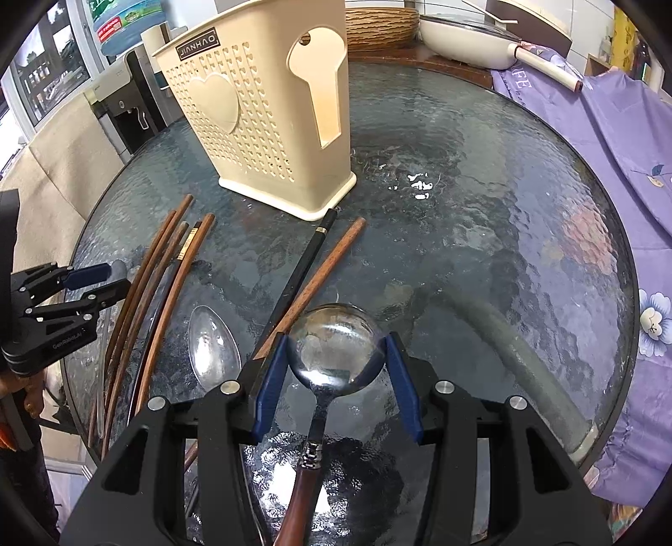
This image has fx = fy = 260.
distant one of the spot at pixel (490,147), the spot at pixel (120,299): The spot at pixel (490,147).
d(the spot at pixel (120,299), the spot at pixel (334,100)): 23 centimeters.
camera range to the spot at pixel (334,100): 13 centimeters.
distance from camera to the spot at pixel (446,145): 23 centimeters.
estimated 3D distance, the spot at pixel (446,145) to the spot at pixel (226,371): 28 centimeters.
